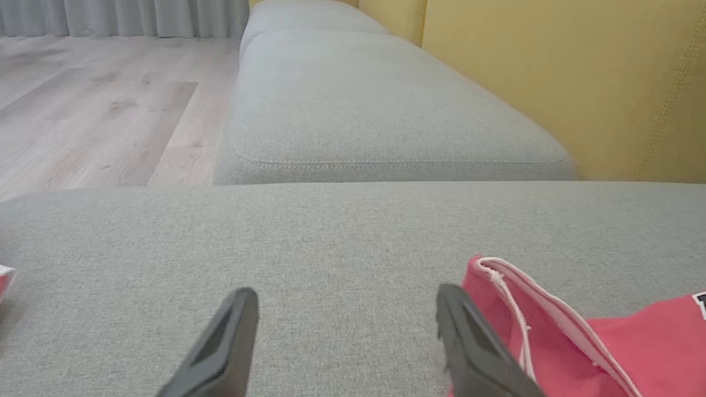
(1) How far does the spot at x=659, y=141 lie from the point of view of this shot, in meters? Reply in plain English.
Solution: The spot at x=659, y=141 lies at roughly 0.669 meters from the camera.
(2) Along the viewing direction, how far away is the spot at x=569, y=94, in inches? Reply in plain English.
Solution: The depth of the spot at x=569, y=94 is 32.5 inches.
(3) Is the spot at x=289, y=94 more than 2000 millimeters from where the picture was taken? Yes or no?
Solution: No.
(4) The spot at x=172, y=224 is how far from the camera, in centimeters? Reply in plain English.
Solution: The camera sees the spot at x=172, y=224 at a depth of 38.7 centimeters.
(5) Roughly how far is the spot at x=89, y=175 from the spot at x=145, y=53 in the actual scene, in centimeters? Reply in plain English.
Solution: distance from the spot at x=89, y=175 to the spot at x=145, y=53 is roughly 193.5 centimeters
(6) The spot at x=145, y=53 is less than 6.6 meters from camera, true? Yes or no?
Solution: Yes.
